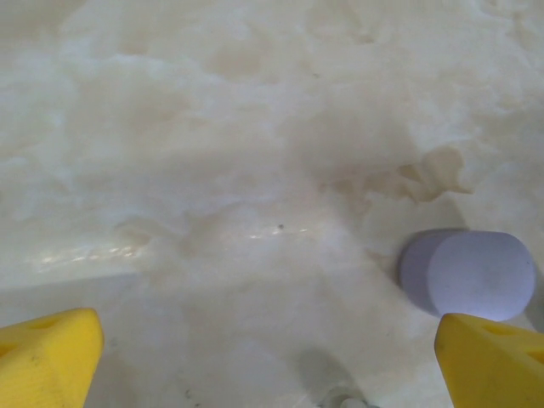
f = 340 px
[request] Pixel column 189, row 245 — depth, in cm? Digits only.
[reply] 14.0
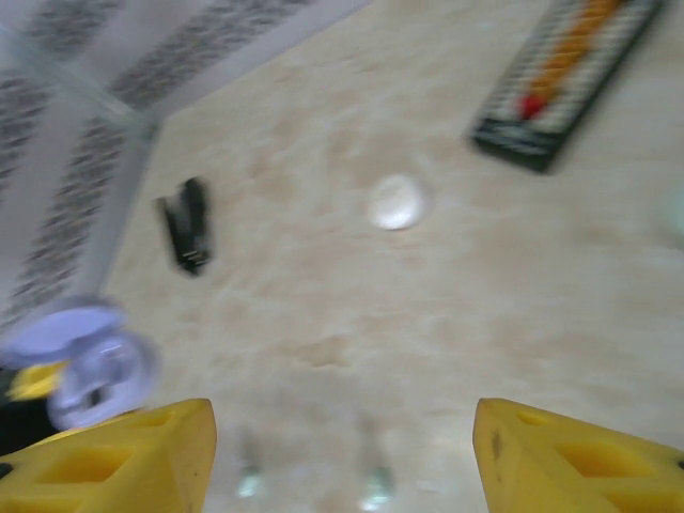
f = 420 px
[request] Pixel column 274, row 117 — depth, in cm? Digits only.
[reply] 55.3
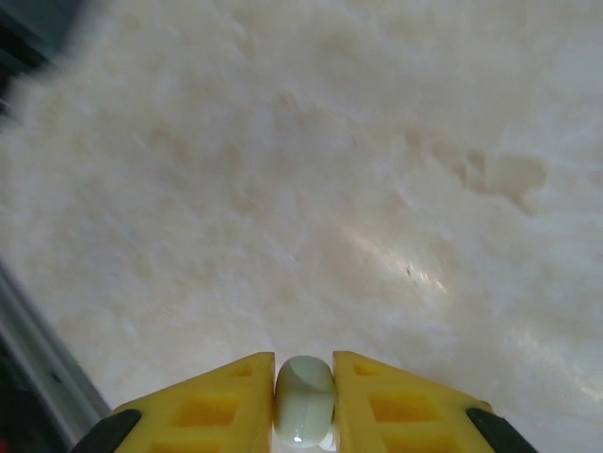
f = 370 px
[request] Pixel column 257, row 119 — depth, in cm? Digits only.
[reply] 26.6
